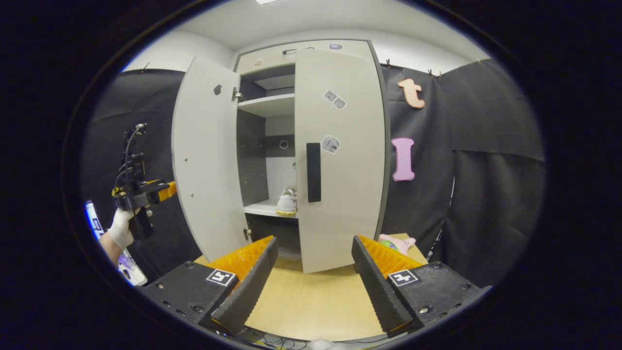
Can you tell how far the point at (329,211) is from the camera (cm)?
43.9 cm
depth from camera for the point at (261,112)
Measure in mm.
603 mm
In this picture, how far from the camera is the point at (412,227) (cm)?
96.7 cm
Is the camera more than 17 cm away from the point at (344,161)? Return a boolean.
true
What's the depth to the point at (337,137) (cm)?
39.0 cm
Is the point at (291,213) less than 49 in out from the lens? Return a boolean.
true
